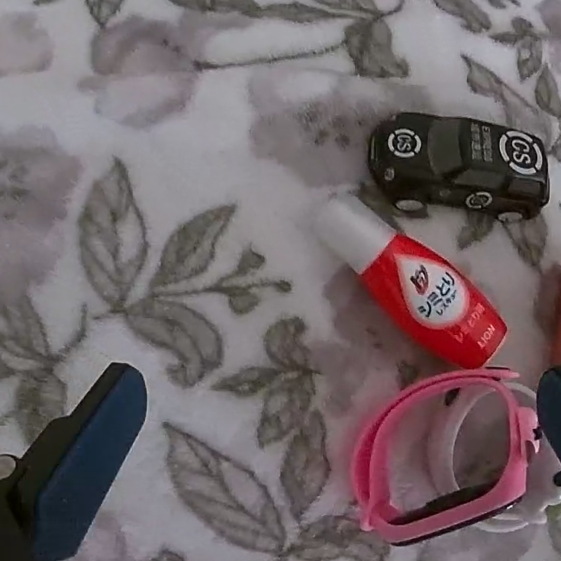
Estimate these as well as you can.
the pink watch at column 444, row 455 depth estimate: 0.144m
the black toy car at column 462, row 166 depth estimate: 0.157m
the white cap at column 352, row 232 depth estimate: 0.153m
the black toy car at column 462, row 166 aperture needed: 0.034m
